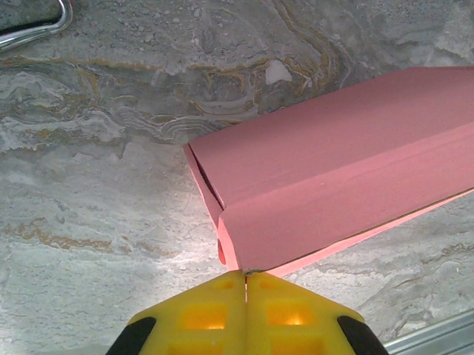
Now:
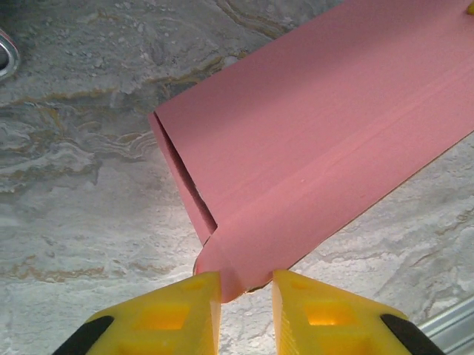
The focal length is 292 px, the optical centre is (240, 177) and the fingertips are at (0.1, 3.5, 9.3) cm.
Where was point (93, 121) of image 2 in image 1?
[131, 95]
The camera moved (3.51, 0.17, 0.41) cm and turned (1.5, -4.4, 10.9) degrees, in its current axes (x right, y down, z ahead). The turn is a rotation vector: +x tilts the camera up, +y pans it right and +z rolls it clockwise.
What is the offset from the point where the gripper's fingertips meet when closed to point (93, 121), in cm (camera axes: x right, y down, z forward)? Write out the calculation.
Same point in image 1: (131, 95)
Lens distortion: small
Corrected for the turn = (131, 95) rotated by (-1.5, 4.4, -10.9) degrees = (144, 124)
Parallax in x = 144 - 93 = 51 px
Pixels from centre = 144 - 240 = -96 px
Depth = (focal length × move right - pixels from centre × move ahead) / parallax = (292 × 3.51 - (-96) × 0.41) / 51 = (1024.92 - (-39.36)) / 51 = 1064.28 / 51 = 20.9 cm
Right of the camera ≈ -10.7 cm
Down from the camera ≈ -4.1 cm
From the fingertips = (right, down, depth) - fingertips = (-10.7, -4.1, 20.9) - (0.1, 3.5, 9.3) = (-10.8, -7.6, 11.6) cm
Is that point where the fingertips would close? no
